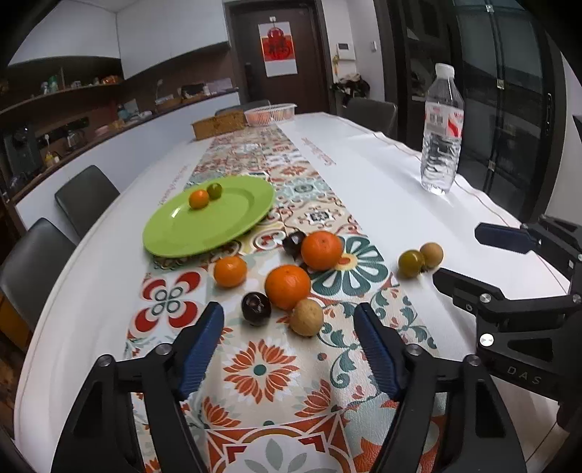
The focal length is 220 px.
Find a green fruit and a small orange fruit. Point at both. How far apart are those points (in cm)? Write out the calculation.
Green fruit: at (411, 261), depth ≈ 18.9 cm
Small orange fruit: at (287, 285), depth ≈ 17.7 cm
Difference across the image ≈ 11.8 cm
Depth difference = 18.9 − 17.7 = 1.2 cm
Straight-line distance = √(difference across the image² + depth difference²) = √(11.8² + 1.2²) = 11.9 cm
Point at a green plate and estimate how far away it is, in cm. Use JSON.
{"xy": [178, 230], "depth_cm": 31.3}
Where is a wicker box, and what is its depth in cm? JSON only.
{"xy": [229, 122], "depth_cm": 92.5}
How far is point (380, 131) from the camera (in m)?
0.633
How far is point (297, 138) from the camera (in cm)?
65.0
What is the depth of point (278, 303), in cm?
17.8
